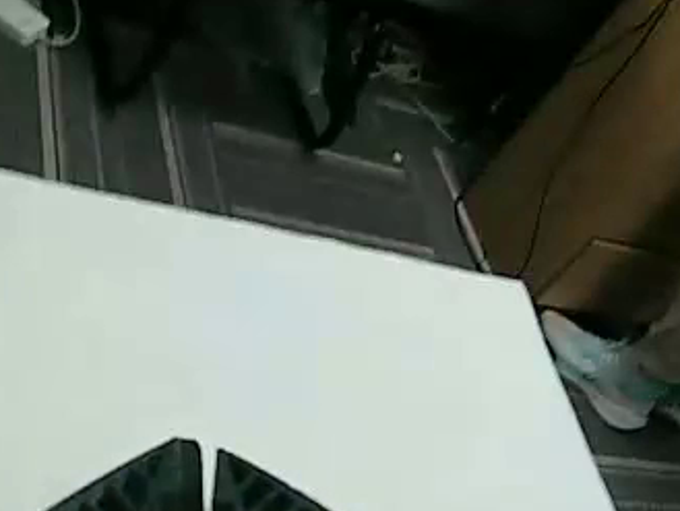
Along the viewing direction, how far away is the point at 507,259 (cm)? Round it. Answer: I'd say 196 cm.
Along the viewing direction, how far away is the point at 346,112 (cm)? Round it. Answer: I'd say 194 cm.
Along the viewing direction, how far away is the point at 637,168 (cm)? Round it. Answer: I'd say 168 cm.
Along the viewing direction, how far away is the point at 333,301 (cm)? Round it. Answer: I'd say 54 cm.
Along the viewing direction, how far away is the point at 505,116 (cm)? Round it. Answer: I'd say 229 cm.
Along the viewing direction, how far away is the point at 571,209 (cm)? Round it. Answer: I'd say 182 cm.
